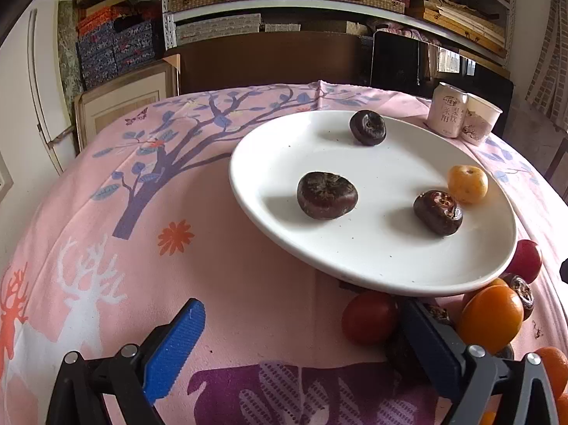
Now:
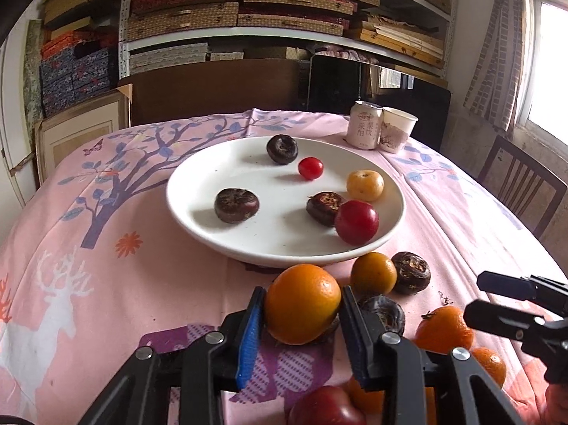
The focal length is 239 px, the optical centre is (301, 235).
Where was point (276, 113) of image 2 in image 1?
[345, 87]
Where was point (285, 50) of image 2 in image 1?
[345, 24]
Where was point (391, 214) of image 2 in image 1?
[500, 225]
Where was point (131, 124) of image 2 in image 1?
[180, 93]
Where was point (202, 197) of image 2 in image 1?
[277, 180]
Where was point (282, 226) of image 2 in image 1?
[386, 230]
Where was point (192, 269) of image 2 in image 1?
[265, 282]
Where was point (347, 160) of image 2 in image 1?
[442, 150]
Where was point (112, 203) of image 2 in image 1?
[155, 180]
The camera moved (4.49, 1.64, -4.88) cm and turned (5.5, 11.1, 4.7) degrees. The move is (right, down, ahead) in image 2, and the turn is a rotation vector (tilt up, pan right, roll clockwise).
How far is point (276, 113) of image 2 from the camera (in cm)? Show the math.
Same point in image 1: (345, 87)
Lens distortion: too large to triangulate
Depth ≈ 55.3 cm
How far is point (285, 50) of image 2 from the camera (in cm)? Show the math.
Same point in image 1: (345, 24)
Lens distortion: too large to triangulate
Depth ≈ 92.7 cm
